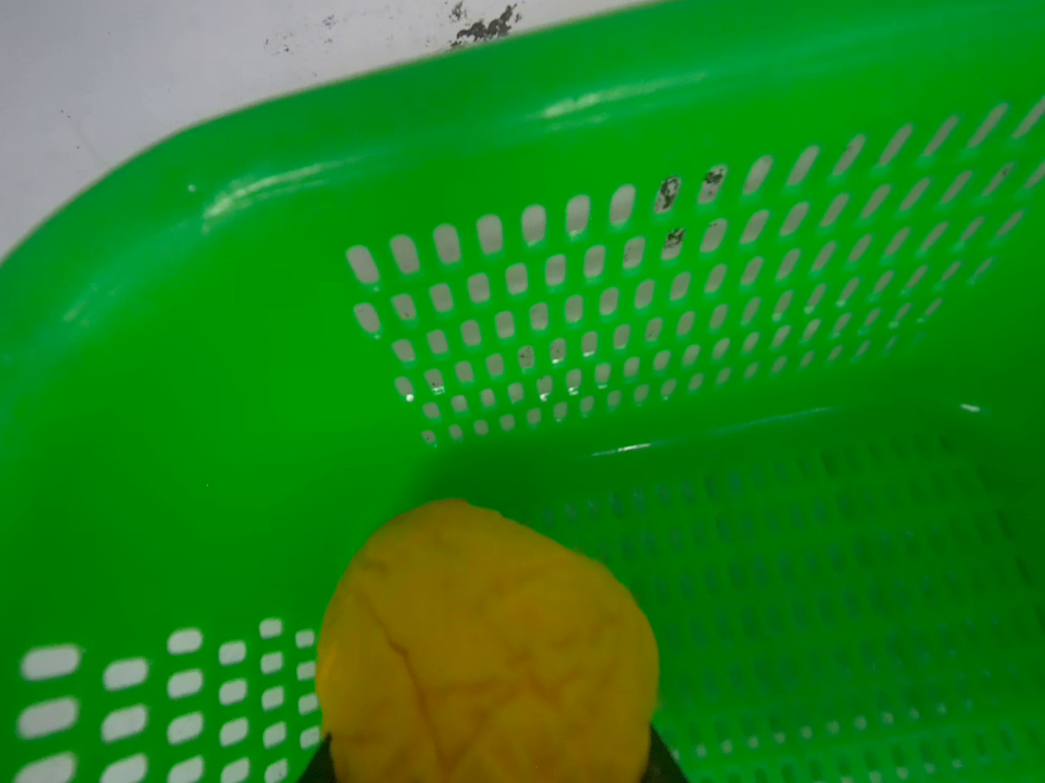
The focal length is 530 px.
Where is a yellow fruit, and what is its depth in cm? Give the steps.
Position in the image: (488, 655)
Opposite edges: (321, 708), (655, 708)
Apparent span = 655 − 321 = 334 px
Real span ≈ 5.0 cm
Distance from the camera = focal length × real span / apparent span = 530 × 5.0 / 334 = 7.9 cm
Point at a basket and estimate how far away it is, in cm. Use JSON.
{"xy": [151, 387], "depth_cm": 8.4}
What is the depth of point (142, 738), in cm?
9.2
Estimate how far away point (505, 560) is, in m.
0.082
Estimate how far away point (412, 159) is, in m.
0.074
